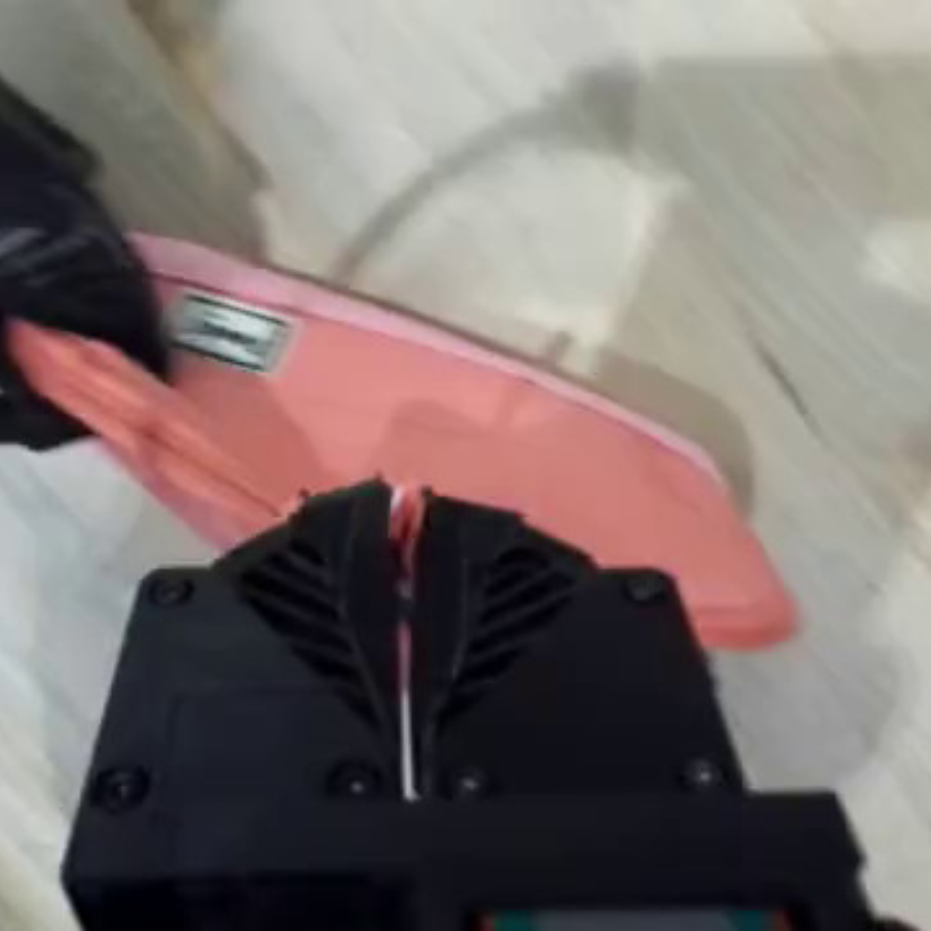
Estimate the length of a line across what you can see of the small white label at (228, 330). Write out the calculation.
Physical size ≈ 3.5 cm
Opposite edges: (175, 315), (286, 348)
Size in pixels = sqrt((286 - 175)^2 + (348 - 315)^2) = 116 px
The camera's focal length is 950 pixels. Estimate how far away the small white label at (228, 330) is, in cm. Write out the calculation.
Distance = focal length * physical size / size in pixels = 950 * 3.5 / 116 = 28.7 cm
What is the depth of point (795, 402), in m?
0.284
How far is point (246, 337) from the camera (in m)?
0.273
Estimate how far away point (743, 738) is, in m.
0.320
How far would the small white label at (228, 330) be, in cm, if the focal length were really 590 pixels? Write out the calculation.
Distance = focal length * physical size / size in pixels = 590 * 3.5 / 116 = 17.8 cm
